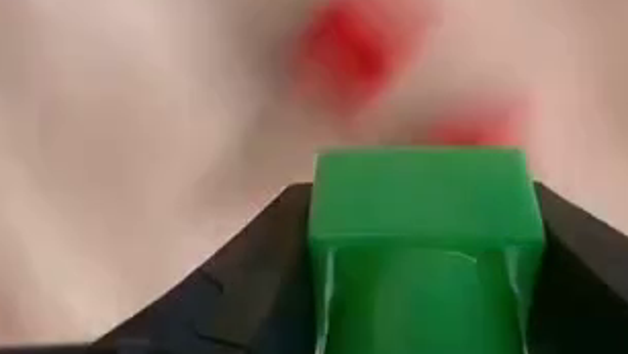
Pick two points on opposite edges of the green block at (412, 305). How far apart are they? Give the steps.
Real span ≈ 2.9 cm
Opposite edges: (316, 305), (530, 305)
Span in the image = 530 - 316 = 214 px
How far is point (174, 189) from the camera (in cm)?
22.1
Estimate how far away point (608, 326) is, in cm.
7.0
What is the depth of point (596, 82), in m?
0.250
